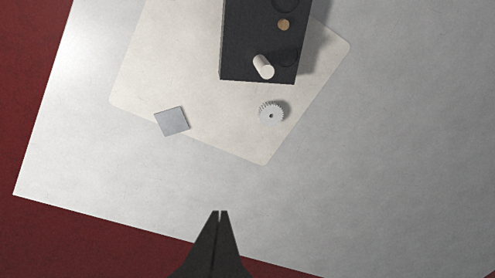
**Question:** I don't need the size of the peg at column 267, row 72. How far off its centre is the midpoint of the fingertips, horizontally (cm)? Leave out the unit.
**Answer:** 10.3

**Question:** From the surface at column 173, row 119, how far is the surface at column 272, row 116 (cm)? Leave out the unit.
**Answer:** 21.3

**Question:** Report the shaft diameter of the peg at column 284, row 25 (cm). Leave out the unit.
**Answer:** 1.7

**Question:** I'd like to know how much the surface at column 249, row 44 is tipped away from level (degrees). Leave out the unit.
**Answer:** 0

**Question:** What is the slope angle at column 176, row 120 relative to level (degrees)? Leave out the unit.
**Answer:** 0

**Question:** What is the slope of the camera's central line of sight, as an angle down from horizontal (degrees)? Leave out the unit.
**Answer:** 58

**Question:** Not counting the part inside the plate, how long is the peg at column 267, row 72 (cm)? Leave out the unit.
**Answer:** 6.6

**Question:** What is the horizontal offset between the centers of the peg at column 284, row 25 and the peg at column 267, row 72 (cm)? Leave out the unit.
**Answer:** 7.4

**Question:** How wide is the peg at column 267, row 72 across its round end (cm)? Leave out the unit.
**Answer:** 2.4

